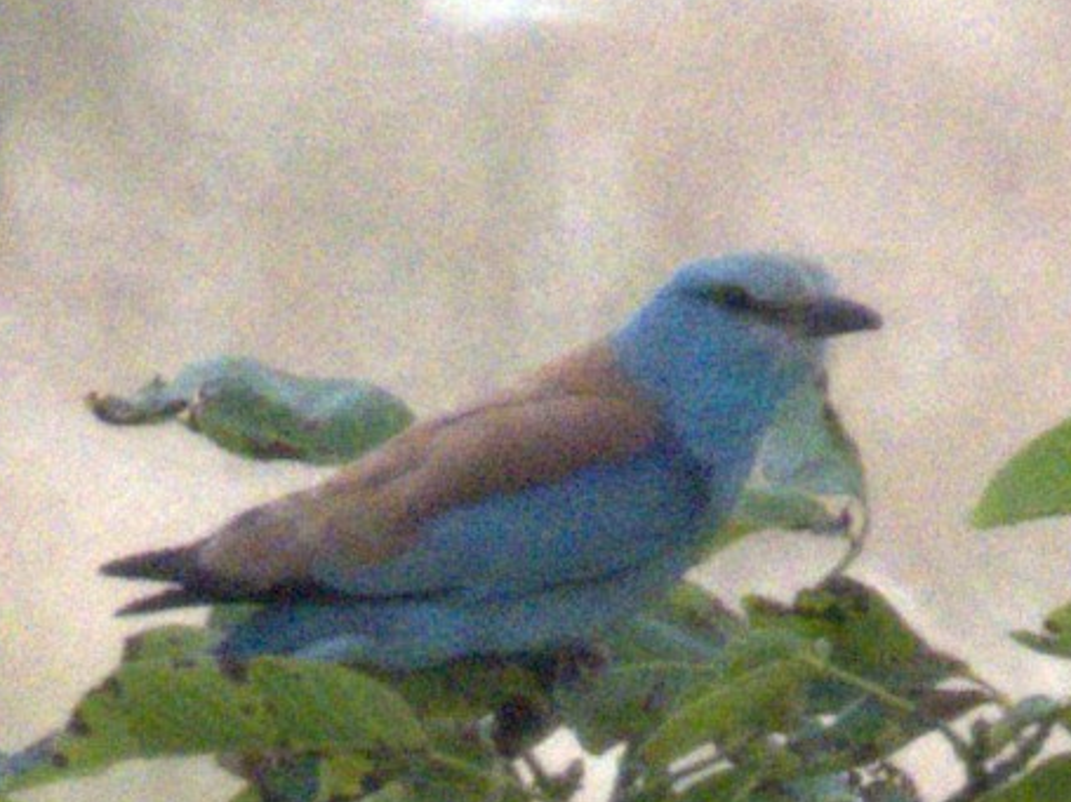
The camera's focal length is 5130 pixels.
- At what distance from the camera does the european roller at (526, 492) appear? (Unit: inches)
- Approx. 81.2 inches
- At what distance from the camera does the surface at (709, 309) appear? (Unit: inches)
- Approx. 90.7 inches
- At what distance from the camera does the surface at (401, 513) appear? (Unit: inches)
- Approx. 79.7 inches
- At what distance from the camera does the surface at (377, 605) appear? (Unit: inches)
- Approx. 79.7 inches
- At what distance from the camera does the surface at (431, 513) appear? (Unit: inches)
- Approx. 79.9 inches
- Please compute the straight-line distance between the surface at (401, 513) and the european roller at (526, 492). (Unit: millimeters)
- Approx. 63 millimeters
